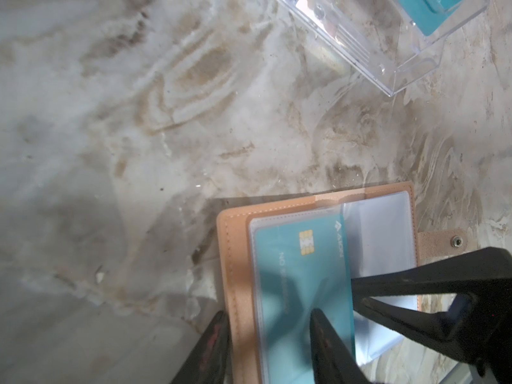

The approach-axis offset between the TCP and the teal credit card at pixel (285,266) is 0.017 m.
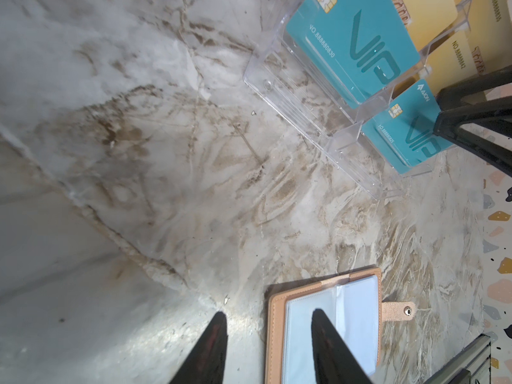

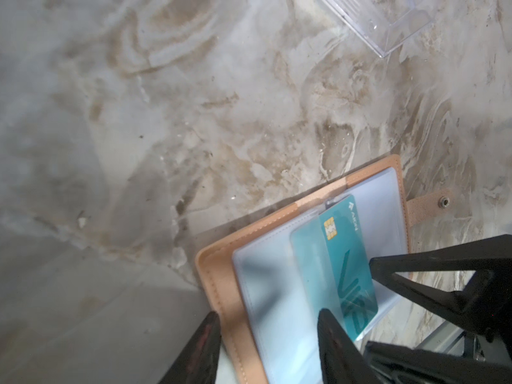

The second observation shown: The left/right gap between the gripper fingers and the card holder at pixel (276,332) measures 0.007 m right.
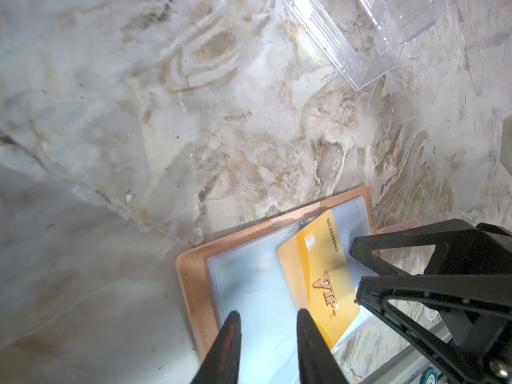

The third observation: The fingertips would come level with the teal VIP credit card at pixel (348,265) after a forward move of 0.043 m.
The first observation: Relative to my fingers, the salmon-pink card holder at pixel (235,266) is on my left.
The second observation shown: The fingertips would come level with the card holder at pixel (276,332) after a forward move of 0.041 m.
